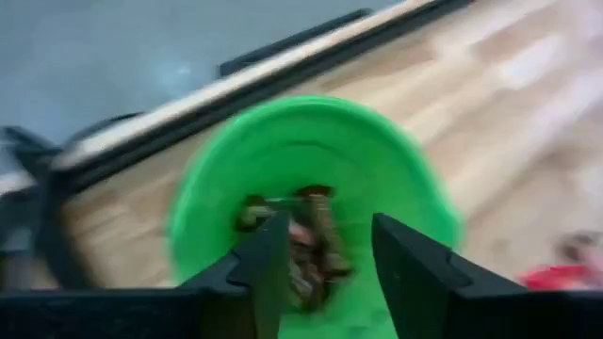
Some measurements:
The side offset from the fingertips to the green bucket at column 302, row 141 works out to 11 millimetres to the left.
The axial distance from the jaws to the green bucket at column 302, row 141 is 127 millimetres.
